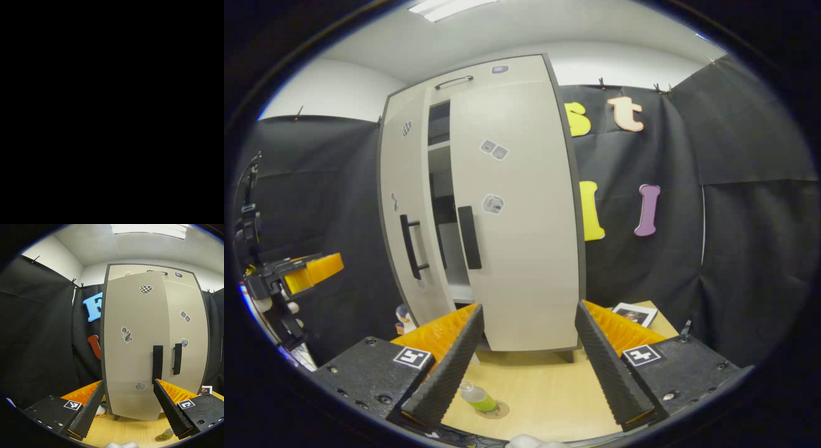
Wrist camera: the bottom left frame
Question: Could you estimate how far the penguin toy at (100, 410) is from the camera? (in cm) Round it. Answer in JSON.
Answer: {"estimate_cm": 52}

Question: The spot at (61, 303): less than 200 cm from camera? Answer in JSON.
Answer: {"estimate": true}

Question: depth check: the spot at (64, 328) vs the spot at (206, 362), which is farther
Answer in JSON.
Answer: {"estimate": "spot at (64, 328)"}

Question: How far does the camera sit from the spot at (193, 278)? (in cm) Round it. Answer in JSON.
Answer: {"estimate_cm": 32}

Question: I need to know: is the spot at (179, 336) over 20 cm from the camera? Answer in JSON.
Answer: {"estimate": true}

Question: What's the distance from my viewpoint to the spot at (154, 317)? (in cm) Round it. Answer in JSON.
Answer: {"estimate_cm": 29}

